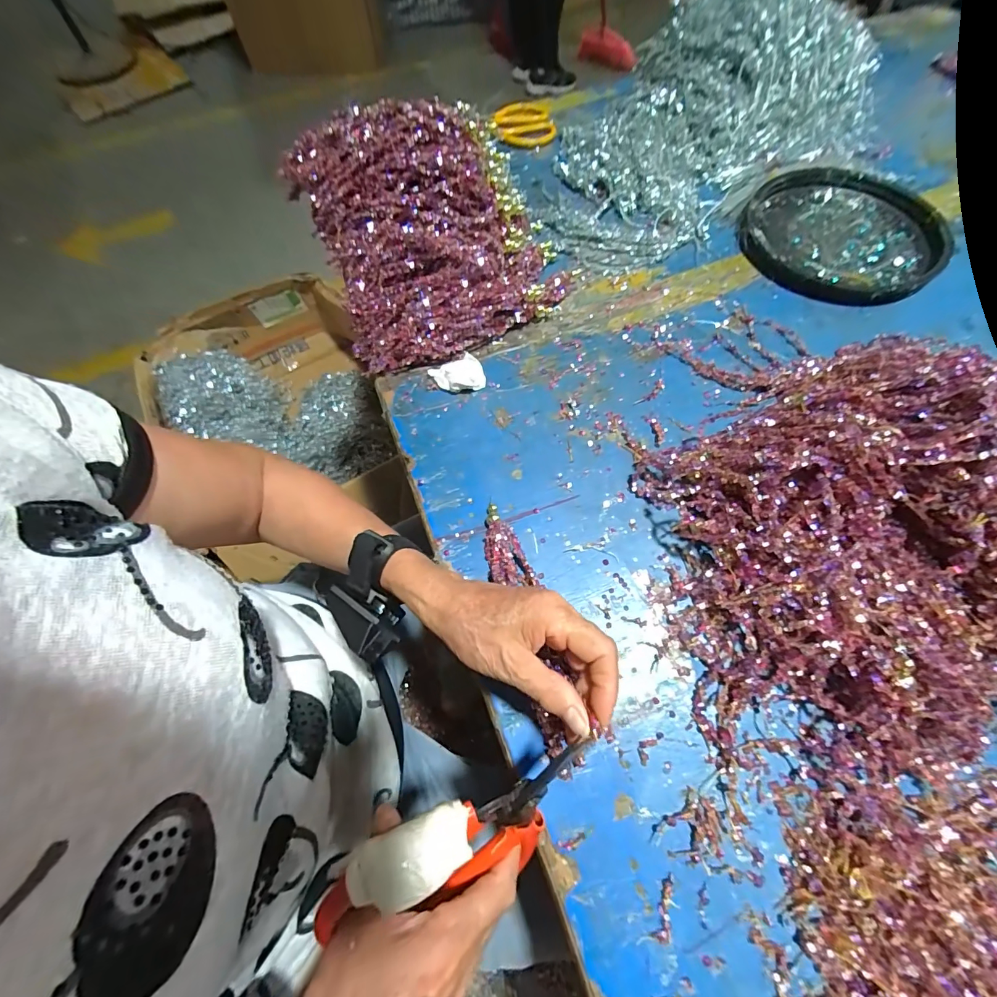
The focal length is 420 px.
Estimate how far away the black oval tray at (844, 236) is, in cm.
50.9
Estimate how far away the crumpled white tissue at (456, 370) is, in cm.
43.3
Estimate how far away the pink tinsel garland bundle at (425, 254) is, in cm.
42.4
